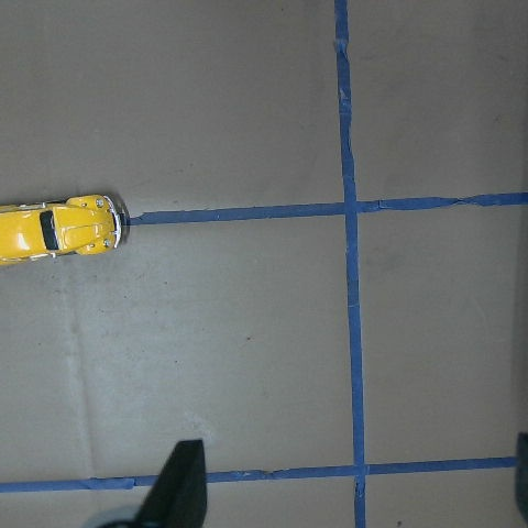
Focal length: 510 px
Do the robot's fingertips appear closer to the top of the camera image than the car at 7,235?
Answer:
no
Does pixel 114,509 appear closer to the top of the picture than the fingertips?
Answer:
no
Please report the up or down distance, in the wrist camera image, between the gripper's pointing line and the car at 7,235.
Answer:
5.3 centimeters up
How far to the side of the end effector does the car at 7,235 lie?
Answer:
25.5 centimeters left
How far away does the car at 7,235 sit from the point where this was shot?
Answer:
~39.6 centimeters
